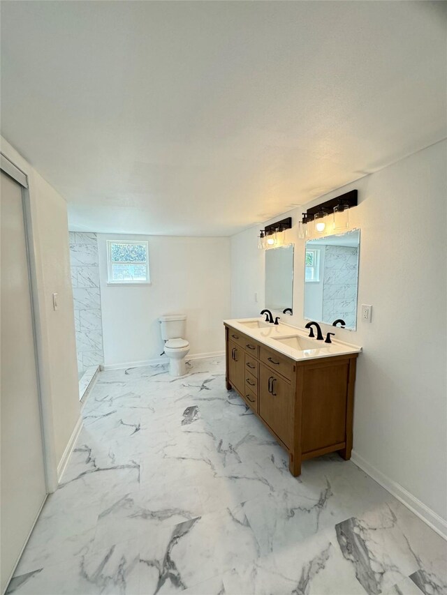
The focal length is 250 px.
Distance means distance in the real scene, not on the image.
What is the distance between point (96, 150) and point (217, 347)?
11.9 ft

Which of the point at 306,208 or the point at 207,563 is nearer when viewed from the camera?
the point at 207,563

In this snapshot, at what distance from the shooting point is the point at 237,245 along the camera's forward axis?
412 centimetres

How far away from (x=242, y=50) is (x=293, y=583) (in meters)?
2.18

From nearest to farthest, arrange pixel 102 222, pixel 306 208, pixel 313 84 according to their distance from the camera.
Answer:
1. pixel 313 84
2. pixel 306 208
3. pixel 102 222

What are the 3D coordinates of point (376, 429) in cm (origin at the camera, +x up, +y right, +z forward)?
(-94, 109, 178)

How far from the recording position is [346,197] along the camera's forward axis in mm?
1948

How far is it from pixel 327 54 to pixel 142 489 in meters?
2.44

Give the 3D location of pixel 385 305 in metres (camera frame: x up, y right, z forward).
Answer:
(-0.06, 1.11, 1.72)

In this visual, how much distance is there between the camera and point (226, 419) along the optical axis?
8.30ft

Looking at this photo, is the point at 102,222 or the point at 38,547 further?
the point at 102,222

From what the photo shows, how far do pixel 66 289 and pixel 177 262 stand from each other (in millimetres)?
2124

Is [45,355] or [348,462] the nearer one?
[45,355]

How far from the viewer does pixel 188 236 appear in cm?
417

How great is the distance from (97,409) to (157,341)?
5.06ft

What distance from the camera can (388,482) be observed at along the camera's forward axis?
5.52ft

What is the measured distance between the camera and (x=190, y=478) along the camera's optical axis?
1794 millimetres

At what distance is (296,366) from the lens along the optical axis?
68.2 inches

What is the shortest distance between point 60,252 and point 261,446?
7.68 ft

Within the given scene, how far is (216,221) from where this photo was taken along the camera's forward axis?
3166 millimetres

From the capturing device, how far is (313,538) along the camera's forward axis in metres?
1.37

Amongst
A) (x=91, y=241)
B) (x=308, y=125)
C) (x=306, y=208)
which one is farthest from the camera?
(x=91, y=241)

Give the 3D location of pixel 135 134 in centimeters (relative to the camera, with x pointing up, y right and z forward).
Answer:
(82, -44, 126)
